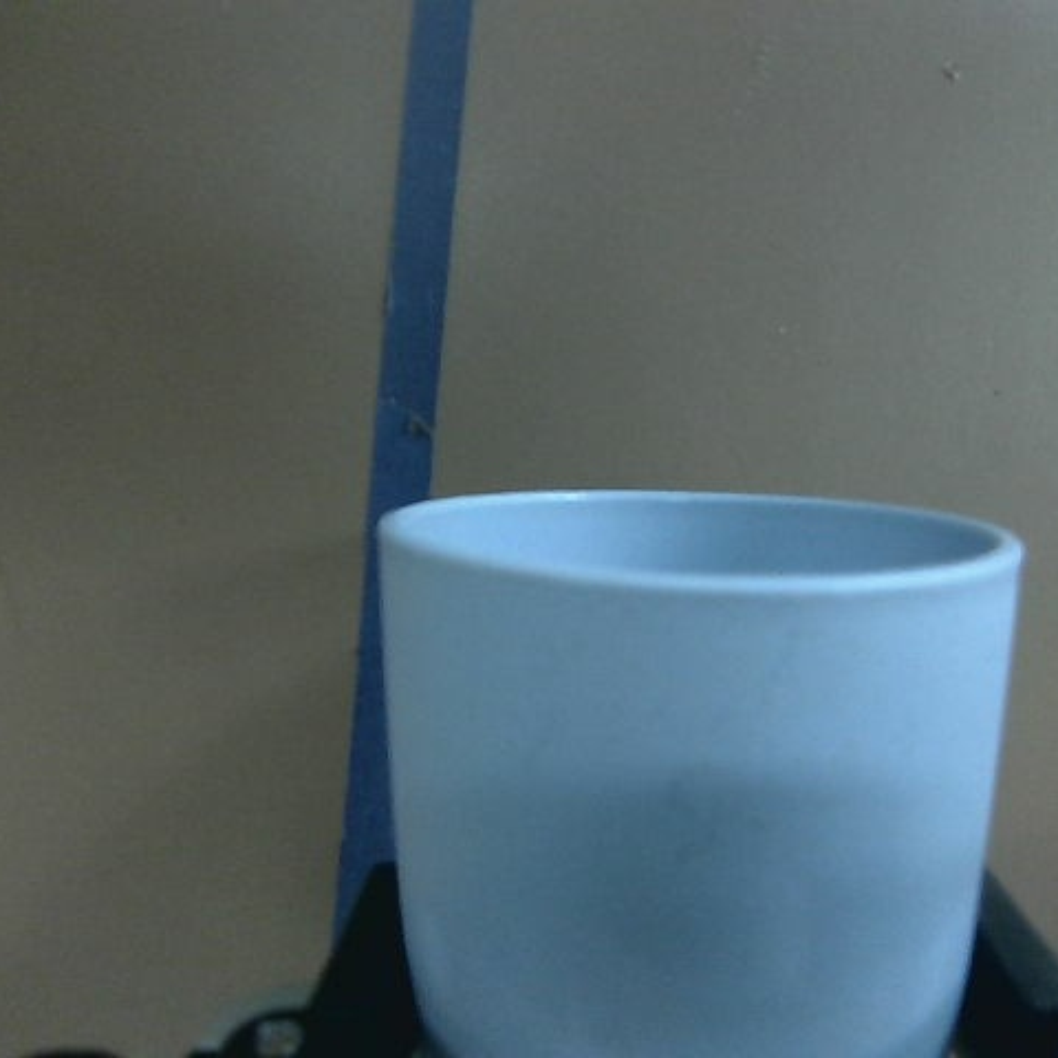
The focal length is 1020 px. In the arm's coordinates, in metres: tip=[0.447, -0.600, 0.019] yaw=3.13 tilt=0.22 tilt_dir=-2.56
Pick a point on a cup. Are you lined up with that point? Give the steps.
Cup: pixel (693, 721)
Going straight down, the gripper lands at: (669, 901)
Error right in the image: about -0.008 m, after correcting for the viewing angle (in raw pixels, the point is right of the landing spot)
Error up in the image: about 0.036 m
Image right, in the arm's axes = (cos(yaw), sin(yaw)) = (cos(3.13), sin(3.13)) = (-1.000, 0.012)
Image up, in the arm's axes = (-sin(yaw), cos(yaw)) = (-0.012, -1.000)
Move = error right * image right + error up * image up = -0.008 * (-1.000, 0.012) + 0.036 * (-0.012, -1.000) = (0.008, -0.036) m
Goal = tip + move = (0.447, -0.600) + (0.008, -0.036) = (0.455, -0.636) m
Length of the move = sqrt(0.008^2 + (-0.036)^2) = 0.037 m
Lined up (within 0.02 m)? 0.037 >= 0.02, so no
